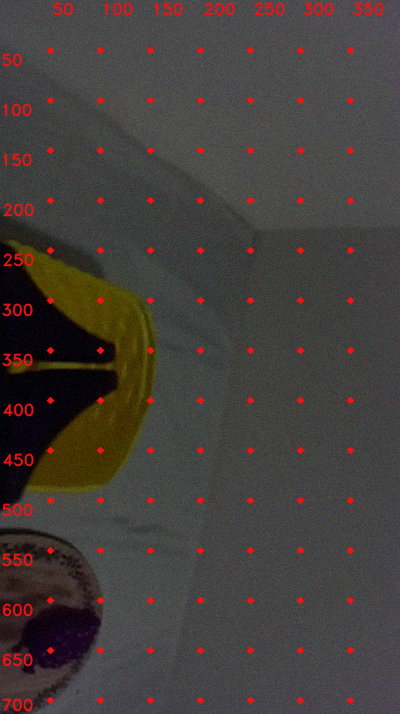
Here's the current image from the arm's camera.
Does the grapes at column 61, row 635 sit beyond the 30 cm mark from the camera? Yes.
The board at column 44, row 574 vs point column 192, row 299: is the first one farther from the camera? No.
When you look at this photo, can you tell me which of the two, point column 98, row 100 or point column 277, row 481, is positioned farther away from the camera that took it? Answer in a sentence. Point column 277, row 481 is the more distant one.
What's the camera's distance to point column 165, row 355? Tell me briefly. Estimated at 58.3 cm.
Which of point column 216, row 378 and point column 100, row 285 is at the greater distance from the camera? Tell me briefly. Looks like point column 216, row 378.
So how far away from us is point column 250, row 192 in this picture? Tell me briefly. Roughly 61.0 cm.
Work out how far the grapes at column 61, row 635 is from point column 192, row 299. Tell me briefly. Estimated: 50.9 cm.
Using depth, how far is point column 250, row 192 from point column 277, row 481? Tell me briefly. Estimated: 46.3 cm.
